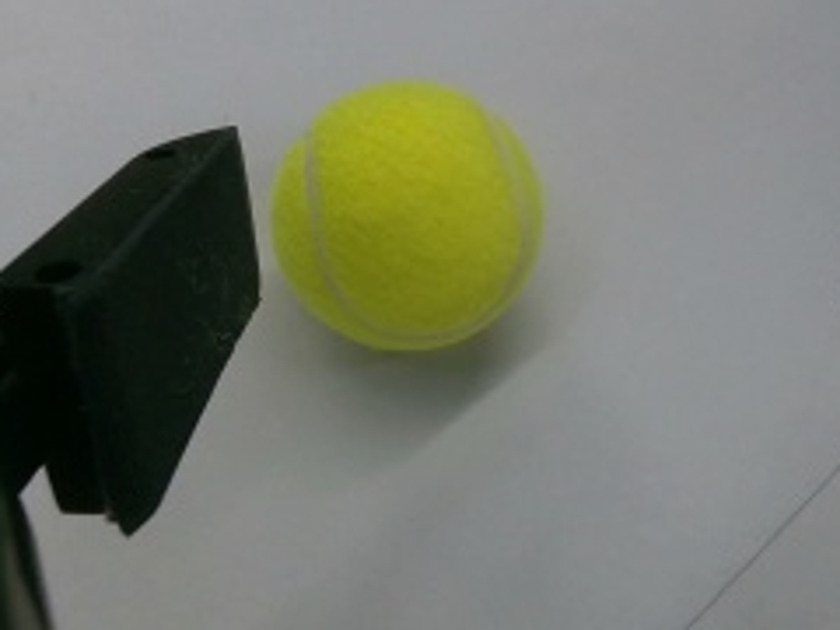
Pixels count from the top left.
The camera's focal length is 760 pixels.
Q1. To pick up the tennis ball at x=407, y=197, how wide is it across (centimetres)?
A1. 6.2 cm.

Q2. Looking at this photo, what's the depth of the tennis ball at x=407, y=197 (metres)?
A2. 0.161 m.

